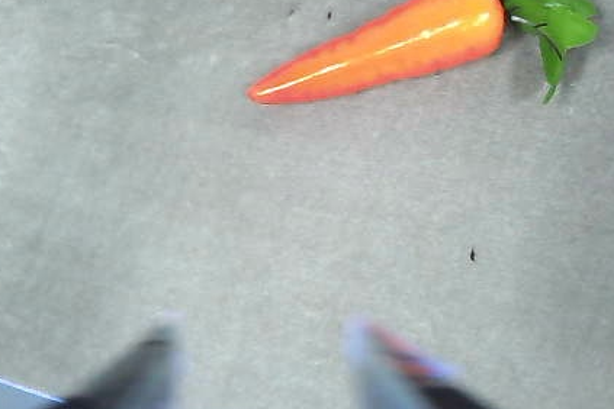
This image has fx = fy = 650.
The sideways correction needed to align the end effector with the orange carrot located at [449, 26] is 9.1 centimetres right.
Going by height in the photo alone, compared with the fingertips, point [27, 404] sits lower.
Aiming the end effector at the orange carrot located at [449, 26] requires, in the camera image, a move up.
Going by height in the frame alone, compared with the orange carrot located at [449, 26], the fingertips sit lower.
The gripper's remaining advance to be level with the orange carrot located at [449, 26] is 22.2 centimetres.
